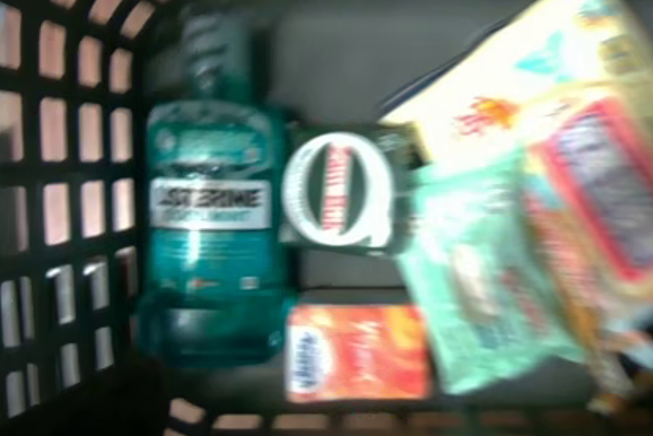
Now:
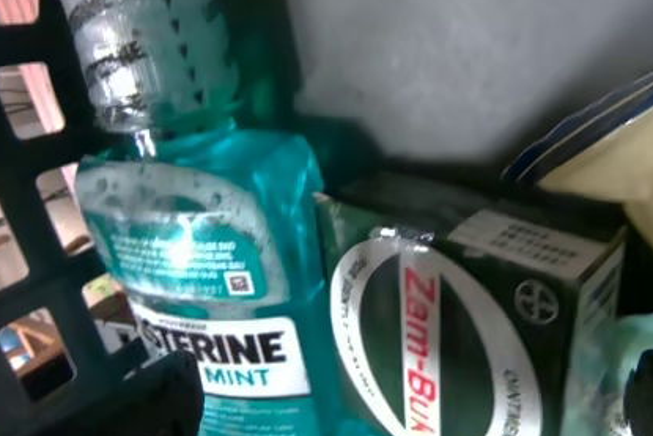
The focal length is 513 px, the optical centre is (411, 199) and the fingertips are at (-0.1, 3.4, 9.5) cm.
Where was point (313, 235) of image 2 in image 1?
[283, 143]
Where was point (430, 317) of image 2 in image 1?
[345, 164]
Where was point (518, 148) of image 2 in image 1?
[369, 115]
